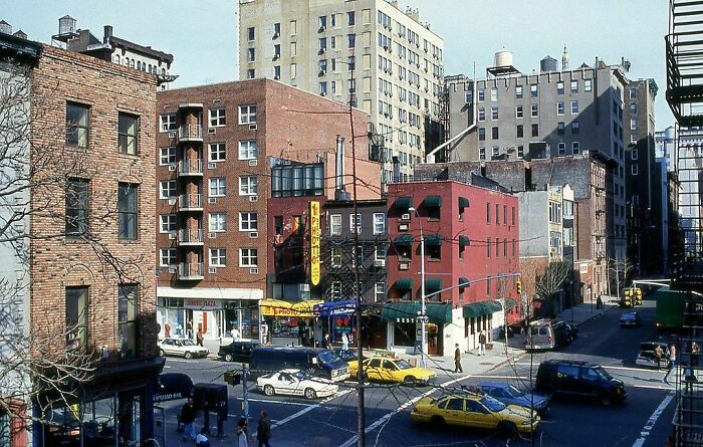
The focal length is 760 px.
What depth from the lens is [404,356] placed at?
1850 inches

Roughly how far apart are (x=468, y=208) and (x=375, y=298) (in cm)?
893

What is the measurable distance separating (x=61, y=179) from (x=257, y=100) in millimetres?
40743

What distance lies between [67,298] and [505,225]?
45.2m

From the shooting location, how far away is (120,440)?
73.5ft

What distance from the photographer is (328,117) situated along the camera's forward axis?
63844 mm

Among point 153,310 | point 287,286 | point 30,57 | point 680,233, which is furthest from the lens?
point 287,286

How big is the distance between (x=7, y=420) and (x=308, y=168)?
37841 mm

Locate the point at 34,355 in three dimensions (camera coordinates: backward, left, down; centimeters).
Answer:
(-1664, 695, 289)

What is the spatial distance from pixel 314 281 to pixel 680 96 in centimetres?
3944

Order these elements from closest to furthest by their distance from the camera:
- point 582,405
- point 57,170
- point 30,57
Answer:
point 57,170 → point 30,57 → point 582,405

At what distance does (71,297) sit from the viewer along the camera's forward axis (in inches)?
820

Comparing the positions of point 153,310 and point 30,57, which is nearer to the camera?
point 30,57

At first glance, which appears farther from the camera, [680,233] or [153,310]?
[153,310]

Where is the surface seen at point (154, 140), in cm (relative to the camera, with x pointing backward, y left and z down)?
(-2392, 622, -263)

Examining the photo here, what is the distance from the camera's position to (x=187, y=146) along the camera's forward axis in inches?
2258

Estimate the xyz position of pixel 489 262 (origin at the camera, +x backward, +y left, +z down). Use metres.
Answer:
(-56.66, -10.31, 2.92)

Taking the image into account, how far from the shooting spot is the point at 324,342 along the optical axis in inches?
2039

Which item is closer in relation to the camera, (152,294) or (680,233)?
(680,233)

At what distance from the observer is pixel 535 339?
162 ft

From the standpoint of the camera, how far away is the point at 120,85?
22.7 metres

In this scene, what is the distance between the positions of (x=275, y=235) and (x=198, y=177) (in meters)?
7.86

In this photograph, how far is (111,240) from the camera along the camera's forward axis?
2211 centimetres
